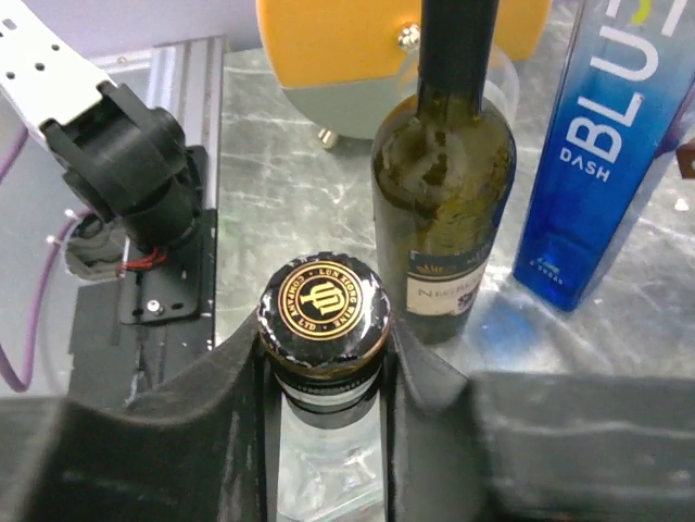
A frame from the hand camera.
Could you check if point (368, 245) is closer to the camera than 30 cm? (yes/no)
No
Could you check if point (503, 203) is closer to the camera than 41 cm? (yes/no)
Yes
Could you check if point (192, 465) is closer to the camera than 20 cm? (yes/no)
Yes
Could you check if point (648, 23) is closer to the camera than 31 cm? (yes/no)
Yes
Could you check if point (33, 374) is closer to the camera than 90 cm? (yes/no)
Yes
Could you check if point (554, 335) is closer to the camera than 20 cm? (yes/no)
No
